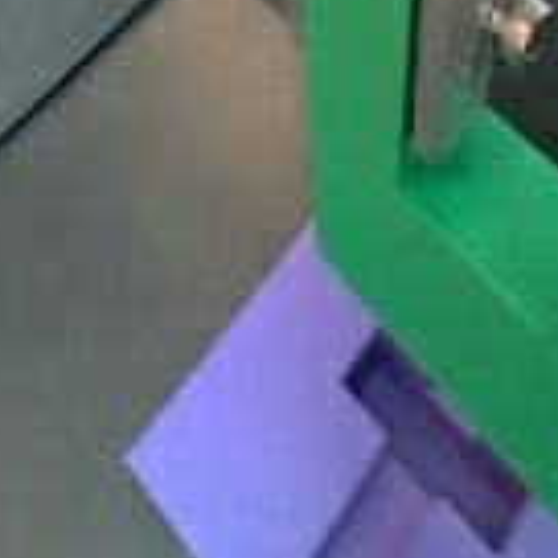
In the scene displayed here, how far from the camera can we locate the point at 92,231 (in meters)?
0.462

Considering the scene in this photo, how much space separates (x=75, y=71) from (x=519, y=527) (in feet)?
1.323

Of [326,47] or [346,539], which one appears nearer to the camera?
[326,47]

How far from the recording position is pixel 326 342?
1.180ft

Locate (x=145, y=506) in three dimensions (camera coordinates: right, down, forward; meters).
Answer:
(-0.076, 0.099, 0.395)

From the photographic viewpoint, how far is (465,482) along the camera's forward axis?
36.5cm

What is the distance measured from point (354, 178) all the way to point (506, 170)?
0.037 meters

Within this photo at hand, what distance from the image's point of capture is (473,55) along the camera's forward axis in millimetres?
109

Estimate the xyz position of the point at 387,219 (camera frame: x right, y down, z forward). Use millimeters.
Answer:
(27, -11, 156)

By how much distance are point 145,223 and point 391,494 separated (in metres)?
0.223

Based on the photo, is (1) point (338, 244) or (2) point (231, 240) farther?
(2) point (231, 240)

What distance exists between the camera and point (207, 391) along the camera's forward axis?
0.357 m

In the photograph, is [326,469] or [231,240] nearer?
[326,469]

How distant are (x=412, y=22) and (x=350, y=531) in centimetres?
26.7

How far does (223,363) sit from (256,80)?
20.1 cm

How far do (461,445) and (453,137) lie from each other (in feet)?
0.833

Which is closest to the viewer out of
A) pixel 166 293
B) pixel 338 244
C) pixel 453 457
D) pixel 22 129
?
pixel 338 244

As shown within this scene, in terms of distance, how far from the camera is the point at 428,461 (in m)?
0.370

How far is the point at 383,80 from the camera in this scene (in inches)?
5.04

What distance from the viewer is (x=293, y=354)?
359 mm

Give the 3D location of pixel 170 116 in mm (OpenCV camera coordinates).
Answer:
(-81, -93, 489)

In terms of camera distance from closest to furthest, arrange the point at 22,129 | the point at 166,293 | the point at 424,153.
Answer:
the point at 424,153, the point at 166,293, the point at 22,129

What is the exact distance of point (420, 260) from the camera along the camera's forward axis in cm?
15.5
